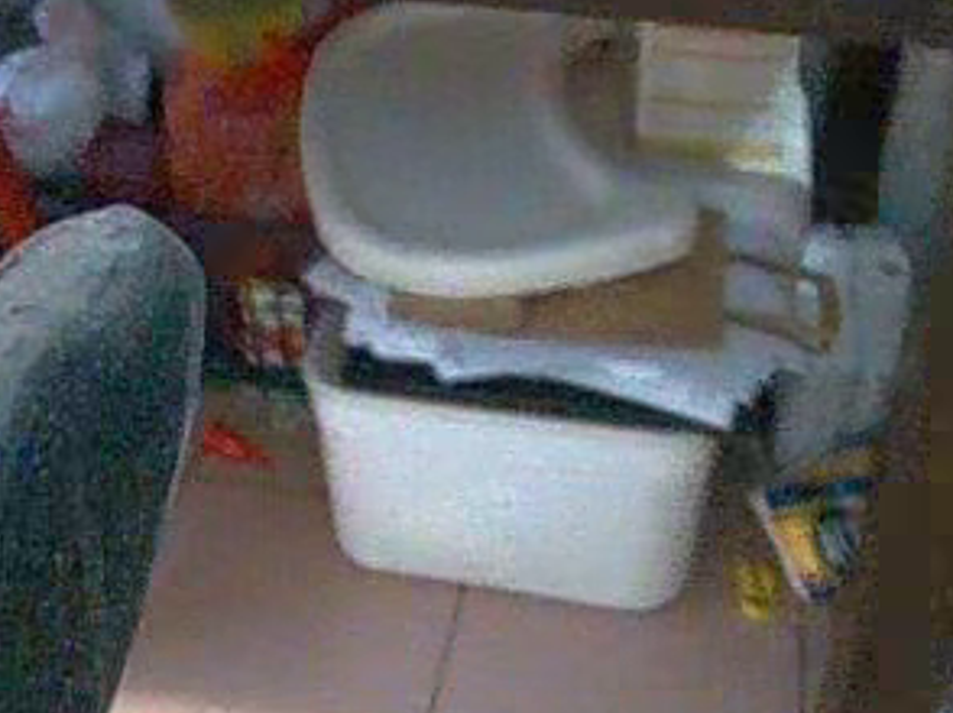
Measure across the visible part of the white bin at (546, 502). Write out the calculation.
Real span ≈ 29.6 cm
Opposite edges: (319, 428), (692, 550)
Span in pixels = √((692 - 319)² + (550 - 428)²) = 392 px
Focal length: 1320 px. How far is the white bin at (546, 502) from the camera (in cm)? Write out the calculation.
Distance = focal length × real span / span in pixels = 1320 × 29.6 / 392 = 99.7 cm
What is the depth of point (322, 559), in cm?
107.8
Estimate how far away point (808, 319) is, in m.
0.947
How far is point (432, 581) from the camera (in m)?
1.062
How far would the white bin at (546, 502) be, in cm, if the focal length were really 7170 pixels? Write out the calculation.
Distance = focal length × real span / span in pixels = 7170 × 29.6 / 392 = 541.4 cm
